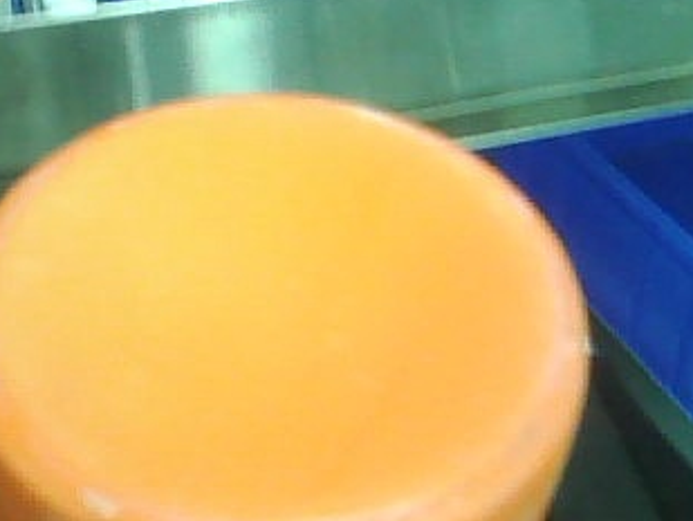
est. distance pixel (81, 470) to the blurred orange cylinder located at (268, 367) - 14 mm.
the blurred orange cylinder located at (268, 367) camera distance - 78 mm.
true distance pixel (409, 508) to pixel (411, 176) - 29 mm.
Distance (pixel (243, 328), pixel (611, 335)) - 1064 mm.
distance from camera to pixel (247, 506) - 71 mm.
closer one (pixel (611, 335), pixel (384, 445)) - Pixel (384, 445).
